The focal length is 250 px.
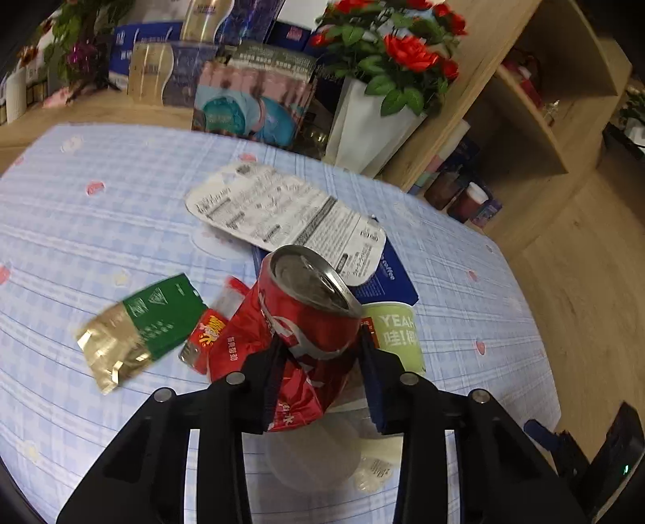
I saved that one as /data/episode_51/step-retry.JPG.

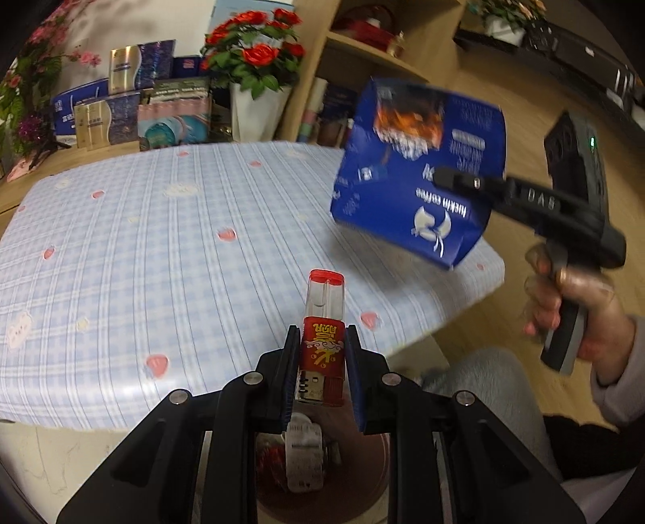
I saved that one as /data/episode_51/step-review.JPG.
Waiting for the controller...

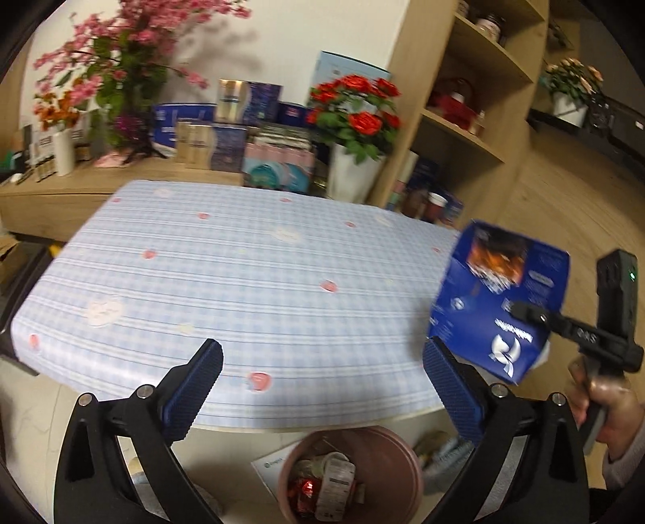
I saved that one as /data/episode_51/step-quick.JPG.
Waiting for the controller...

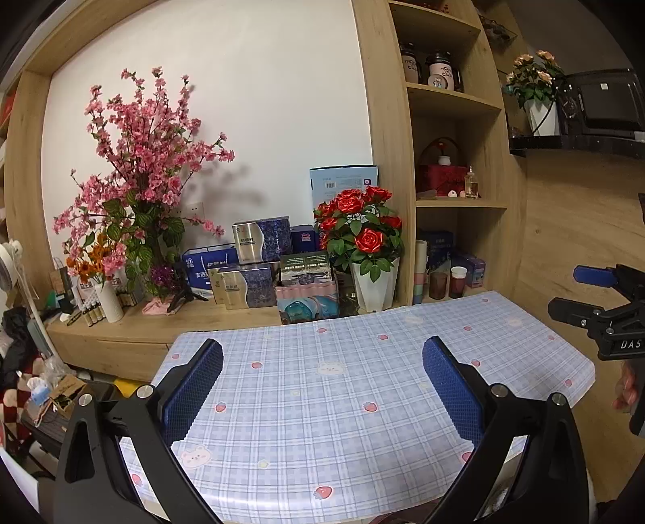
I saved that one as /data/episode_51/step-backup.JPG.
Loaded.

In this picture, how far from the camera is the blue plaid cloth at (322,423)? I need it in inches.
~16.3 inches

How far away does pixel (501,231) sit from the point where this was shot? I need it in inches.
~30.2 inches

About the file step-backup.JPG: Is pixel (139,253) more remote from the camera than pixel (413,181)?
yep

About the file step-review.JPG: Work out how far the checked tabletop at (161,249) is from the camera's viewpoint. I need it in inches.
~11.3 inches

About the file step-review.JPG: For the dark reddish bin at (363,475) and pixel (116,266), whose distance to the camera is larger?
the dark reddish bin at (363,475)

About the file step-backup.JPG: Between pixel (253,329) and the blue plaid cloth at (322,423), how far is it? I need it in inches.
~16.4 inches

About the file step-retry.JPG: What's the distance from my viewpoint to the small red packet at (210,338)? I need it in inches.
~6.4 inches

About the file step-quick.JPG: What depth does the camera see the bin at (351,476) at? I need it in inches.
~17.6 inches

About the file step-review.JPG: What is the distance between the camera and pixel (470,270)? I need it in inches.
~18.3 inches

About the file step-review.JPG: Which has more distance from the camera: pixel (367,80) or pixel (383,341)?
pixel (367,80)

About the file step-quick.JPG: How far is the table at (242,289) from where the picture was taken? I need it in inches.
~14.4 inches

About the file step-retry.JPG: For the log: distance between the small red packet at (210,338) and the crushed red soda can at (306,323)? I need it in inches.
~4.1 inches

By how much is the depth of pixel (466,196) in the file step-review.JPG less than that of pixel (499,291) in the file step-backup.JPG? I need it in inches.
25.5 inches

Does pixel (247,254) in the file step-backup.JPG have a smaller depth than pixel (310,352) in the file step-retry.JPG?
nope

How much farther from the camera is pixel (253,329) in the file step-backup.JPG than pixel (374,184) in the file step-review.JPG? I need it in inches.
21.4 inches

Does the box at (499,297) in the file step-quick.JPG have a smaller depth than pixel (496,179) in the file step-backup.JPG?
yep

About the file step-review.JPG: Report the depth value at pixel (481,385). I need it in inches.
~11.7 inches

